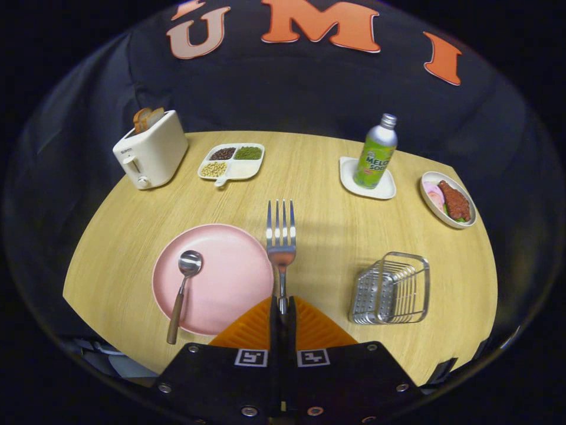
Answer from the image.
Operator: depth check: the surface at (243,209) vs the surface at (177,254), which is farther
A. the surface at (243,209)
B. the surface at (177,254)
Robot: A
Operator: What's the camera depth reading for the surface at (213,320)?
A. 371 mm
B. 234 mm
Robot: B
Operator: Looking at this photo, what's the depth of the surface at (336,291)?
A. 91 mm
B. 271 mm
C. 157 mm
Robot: B
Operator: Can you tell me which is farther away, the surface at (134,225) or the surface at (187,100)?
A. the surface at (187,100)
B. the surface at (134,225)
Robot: A
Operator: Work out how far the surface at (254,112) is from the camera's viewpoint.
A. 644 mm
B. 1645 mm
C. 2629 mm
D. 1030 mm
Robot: A
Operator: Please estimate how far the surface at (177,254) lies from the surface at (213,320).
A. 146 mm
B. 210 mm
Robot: A
